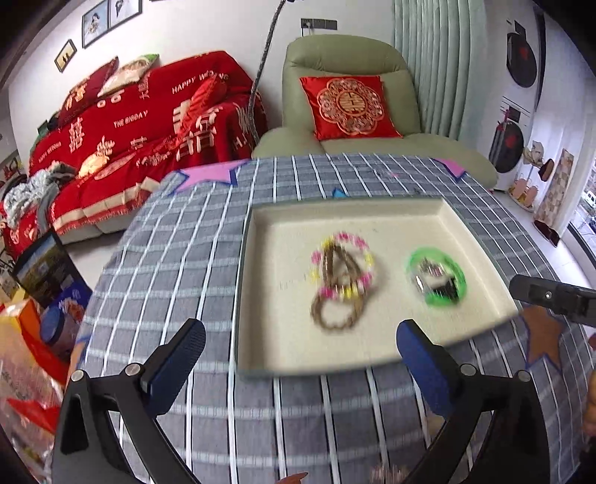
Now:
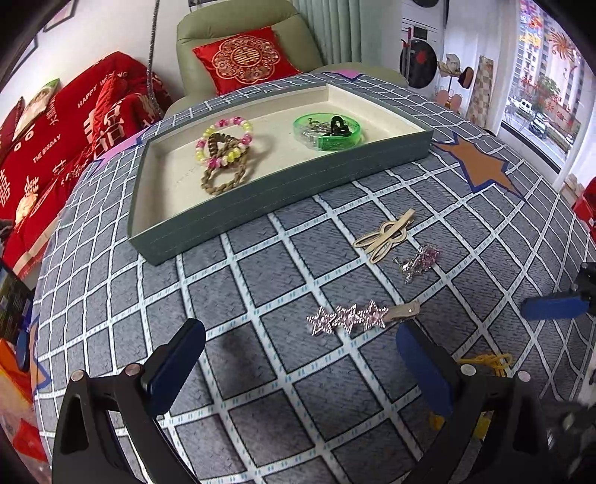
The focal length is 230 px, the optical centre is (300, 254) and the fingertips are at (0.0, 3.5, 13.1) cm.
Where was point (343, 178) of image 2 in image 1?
[438, 348]
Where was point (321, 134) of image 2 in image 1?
[431, 282]
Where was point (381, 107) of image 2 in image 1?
[489, 259]
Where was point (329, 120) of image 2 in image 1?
[440, 262]
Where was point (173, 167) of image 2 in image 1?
[275, 253]
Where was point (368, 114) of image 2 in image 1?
[474, 257]
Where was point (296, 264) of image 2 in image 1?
[377, 426]
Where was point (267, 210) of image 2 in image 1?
[366, 366]
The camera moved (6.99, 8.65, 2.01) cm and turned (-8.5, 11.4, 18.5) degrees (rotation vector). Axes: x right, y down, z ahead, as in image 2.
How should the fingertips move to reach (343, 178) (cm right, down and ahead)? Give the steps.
In image 1: (438, 348)
Lens distortion: too large to triangulate
Depth by eye ≈ 18.0 cm
Right of the camera ≈ 3.5 cm
Down from the camera ≈ -6.3 cm
Offset = (right, down, depth) - fingertips = (3.5, -6.3, 18.0) - (0.0, 3.5, 13.1) = (3.5, -9.8, 4.9) cm
Between the fingers? no
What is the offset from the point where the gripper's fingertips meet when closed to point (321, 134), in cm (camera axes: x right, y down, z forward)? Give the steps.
In image 1: (431, 282)
Lens distortion: too large to triangulate
Depth by eye ≈ 21.0 cm
Right of the camera ≈ 2.1 cm
Down from the camera ≈ -12.2 cm
Offset = (right, down, depth) - fingertips = (2.1, -12.2, 21.0) - (0.0, 3.5, 13.1) = (2.1, -15.7, 7.9) cm
Between the fingers? no
